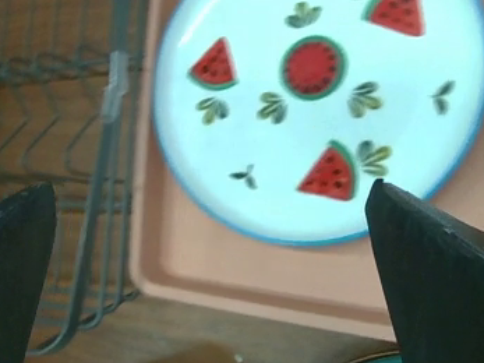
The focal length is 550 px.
[request] If the goal is to get the fruit-print plate at pixel x=325, y=66 farther from the photo's vertical midline, should I tap its left or right side?
[reply] Left.
[request] If a curtain were drawn across the photo starting from the left edge, would the fruit-print plate at pixel x=325, y=66 be hidden before the centre is?
[reply] No.
